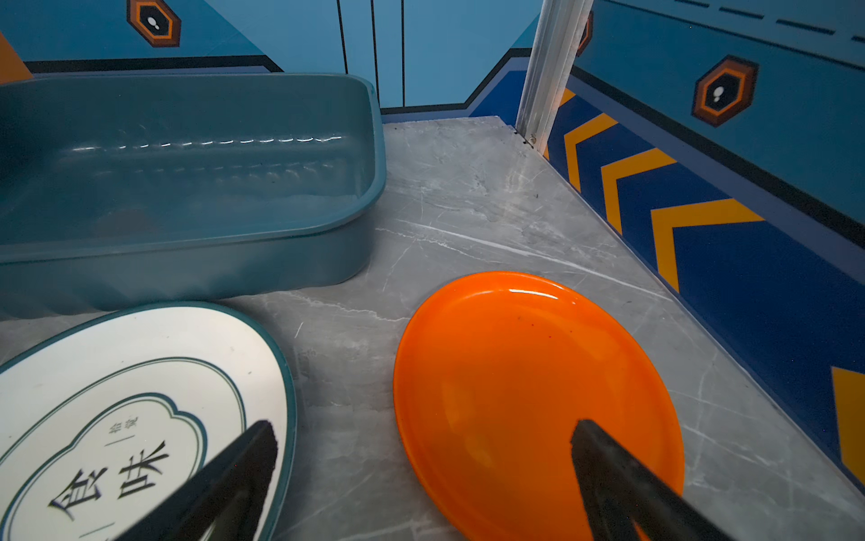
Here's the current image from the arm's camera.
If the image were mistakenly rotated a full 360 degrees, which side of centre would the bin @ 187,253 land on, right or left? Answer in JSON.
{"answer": "left"}
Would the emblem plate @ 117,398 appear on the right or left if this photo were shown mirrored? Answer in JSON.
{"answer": "right"}
